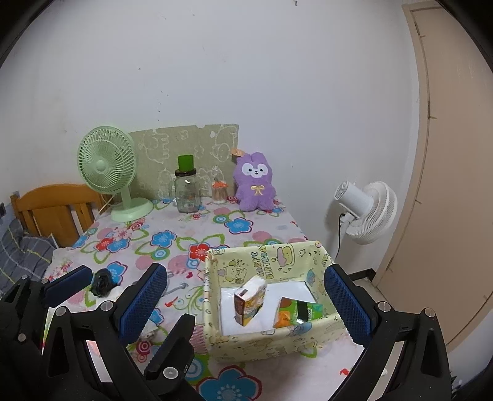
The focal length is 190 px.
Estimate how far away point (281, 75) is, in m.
0.579
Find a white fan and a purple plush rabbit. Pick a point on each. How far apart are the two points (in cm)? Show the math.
White fan: at (372, 206), depth: about 64.8 cm
Purple plush rabbit: at (252, 174), depth: about 63.6 cm
Offset in the image plane: about 50.4 cm
Depth offset = 64.8 - 63.6 = 1.2 cm
Total distance = sqrt(offset in the image plane^2 + depth offset^2) = sqrt(50.4^2 + 1.2^2) = 50.4 cm
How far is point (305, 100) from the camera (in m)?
0.633
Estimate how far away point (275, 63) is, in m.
0.555
